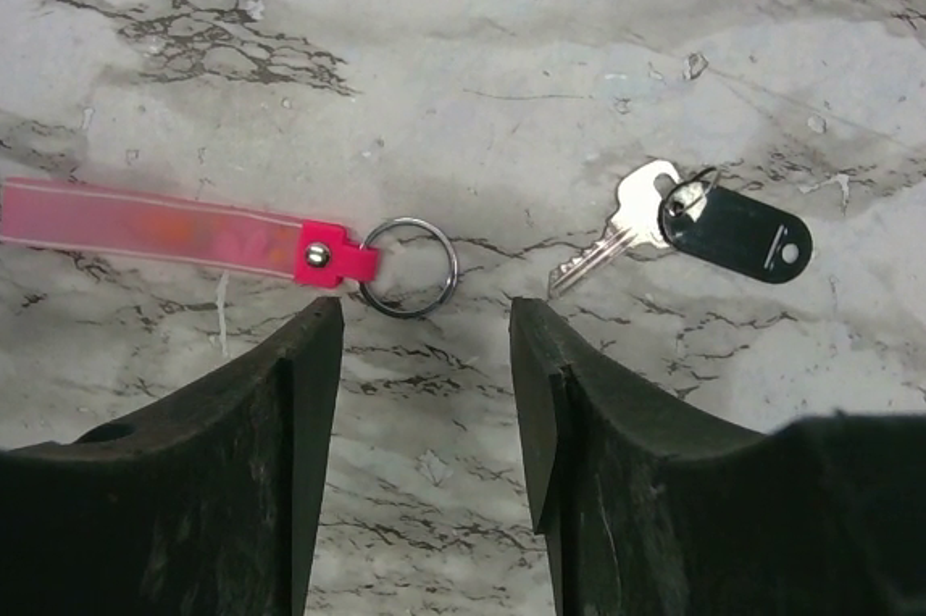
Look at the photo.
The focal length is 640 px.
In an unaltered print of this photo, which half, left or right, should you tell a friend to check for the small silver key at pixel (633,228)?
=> Right.
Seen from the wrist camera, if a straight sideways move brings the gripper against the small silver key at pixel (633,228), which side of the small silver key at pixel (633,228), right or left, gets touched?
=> Left.
